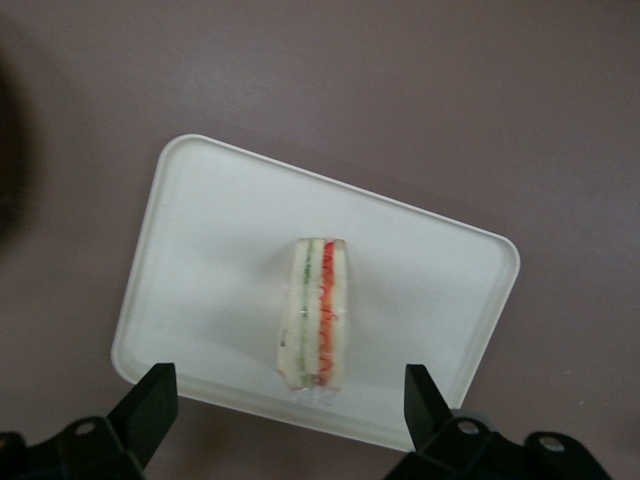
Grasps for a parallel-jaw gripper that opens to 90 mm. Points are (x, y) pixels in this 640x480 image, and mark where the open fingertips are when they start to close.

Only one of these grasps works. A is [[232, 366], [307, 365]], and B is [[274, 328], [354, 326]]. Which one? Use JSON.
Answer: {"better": "B", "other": "finger_hits_object"}

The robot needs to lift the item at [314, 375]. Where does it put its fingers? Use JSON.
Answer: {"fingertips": [[273, 322], [355, 334]]}

